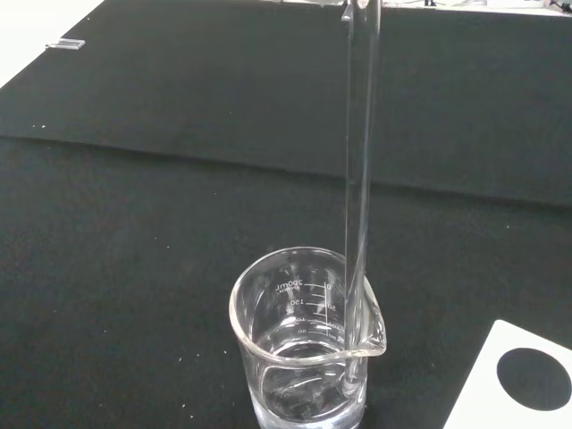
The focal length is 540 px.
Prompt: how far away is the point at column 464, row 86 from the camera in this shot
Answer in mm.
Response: Roughly 549 mm from the viewpoint.

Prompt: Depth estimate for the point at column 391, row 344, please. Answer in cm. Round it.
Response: That's 35 cm.

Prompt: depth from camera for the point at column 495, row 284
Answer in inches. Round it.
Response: The camera is 15 in from the point at column 495, row 284.

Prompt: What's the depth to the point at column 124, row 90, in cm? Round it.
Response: Roughly 58 cm from the viewpoint.

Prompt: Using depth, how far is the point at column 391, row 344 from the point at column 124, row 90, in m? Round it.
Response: That's roughly 0.40 m.

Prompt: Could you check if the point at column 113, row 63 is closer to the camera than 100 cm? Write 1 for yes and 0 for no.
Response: 1

